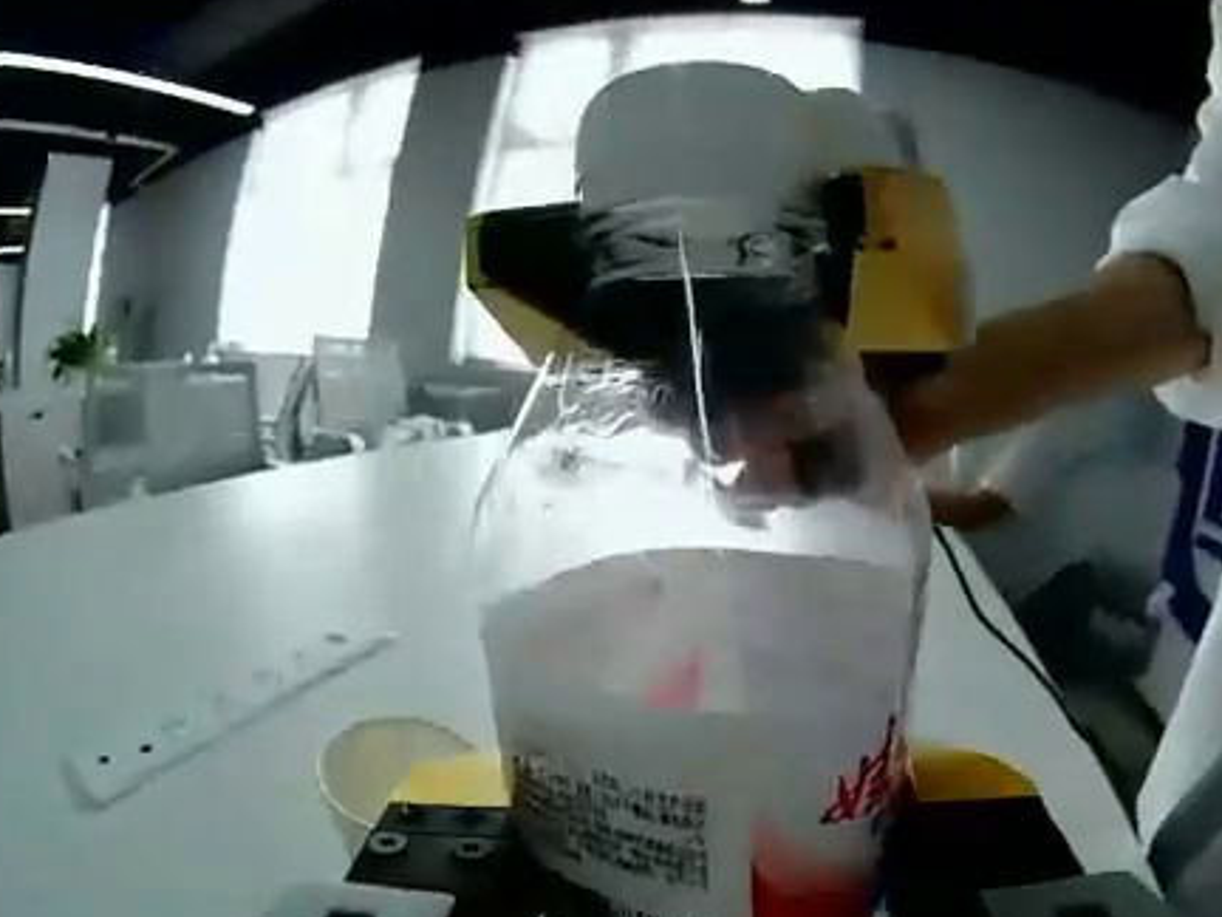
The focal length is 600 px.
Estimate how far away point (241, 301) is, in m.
3.017
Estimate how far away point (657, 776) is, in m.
0.065
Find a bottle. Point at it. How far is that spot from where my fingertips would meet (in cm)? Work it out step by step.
Where the fingertips would meet: at (684, 731), depth ≈ 12.4 cm
Bottle: at (702, 544), depth ≈ 6.7 cm
Ahead = object depth - fingertip depth = 6.7 - 12.4 = -5.7 cm
Right of the fingertips ≈ 0.3 cm
Down from the fingertips ≈ -4.5 cm
Distance = √(ahead² + right² + down²) = √((-5.7)² + 0.3² + (-4.5)²) = 7.3 cm
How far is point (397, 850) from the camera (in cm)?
7.1
